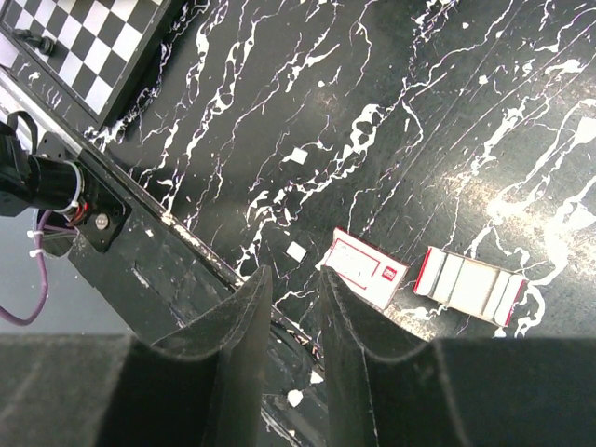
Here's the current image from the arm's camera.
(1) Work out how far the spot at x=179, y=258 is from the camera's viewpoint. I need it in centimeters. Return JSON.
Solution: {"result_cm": 39.7}
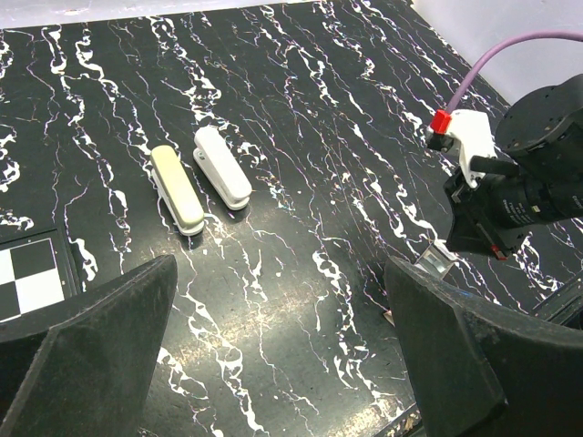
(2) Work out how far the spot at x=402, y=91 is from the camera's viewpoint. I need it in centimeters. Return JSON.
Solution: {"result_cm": 66.5}
